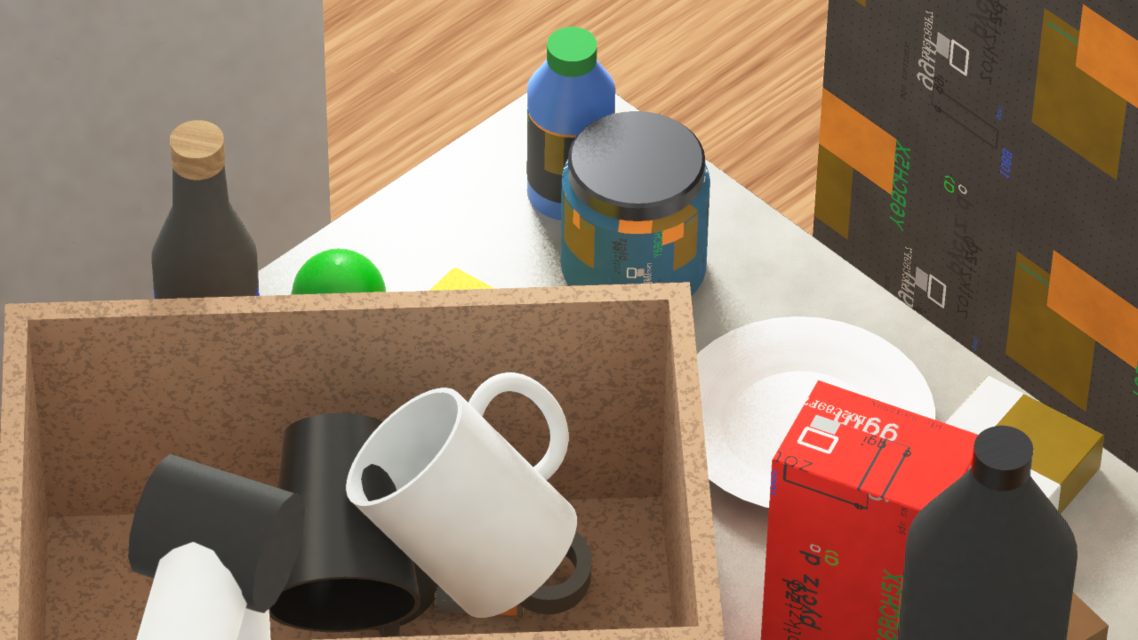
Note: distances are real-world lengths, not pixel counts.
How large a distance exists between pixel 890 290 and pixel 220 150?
0.838m

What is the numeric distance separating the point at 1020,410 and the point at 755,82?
1239mm

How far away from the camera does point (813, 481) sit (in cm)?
259.8

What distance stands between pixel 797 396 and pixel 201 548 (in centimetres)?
74.2

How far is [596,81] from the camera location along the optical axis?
291.0 cm

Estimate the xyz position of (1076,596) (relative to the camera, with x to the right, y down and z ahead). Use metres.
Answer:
(0.287, 0.156, 2.744)

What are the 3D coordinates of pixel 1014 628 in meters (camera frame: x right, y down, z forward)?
(0.227, 0.157, 2.472)

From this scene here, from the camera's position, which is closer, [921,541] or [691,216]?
[921,541]

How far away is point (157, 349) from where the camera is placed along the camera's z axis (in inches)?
106.46

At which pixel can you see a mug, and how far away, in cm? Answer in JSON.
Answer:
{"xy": [470, 495], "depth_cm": 258.8}

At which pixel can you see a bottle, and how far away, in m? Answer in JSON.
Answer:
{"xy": [562, 111], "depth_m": 2.909}

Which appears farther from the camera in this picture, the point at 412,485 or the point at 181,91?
the point at 181,91

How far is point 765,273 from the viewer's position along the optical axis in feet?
9.664

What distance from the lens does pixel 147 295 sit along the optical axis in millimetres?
3334

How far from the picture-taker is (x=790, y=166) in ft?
13.031

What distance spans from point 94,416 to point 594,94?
380 mm

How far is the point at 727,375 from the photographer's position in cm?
287.4

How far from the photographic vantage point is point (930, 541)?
2.473m
